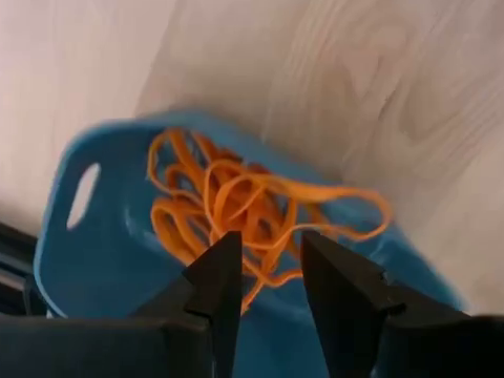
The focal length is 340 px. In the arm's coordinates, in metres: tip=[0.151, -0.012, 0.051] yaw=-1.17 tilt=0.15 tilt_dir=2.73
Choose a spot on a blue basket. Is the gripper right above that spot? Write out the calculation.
Blue basket: pixel (106, 246)
Spot straight below the gripper: (273, 196)
Error right in the image ≈ -0.079 m
Error up in the image ≈ -0.031 m
Image right, in the arm's axes = (cos(yaw), sin(yaw)) = (cos(-1.17), sin(-1.17)) = (0.390, -0.921)
Image up, in the arm's axes = (-sin(yaw), cos(yaw)) = (0.921, 0.390)
Move = error right * image right + error up * image up = -0.079 * (0.390, -0.921) + (-0.031) * (0.921, 0.390) = (-0.059, 0.061) m
Goal = tip + move = (0.151, -0.012) + (-0.059, 0.061) = (0.092, 0.049) m
Distance to move = sqrt((-0.059)^2 + 0.061^2) = 0.085 m
Lined up (within 0.02 m)? 0.085 >= 0.02, so no
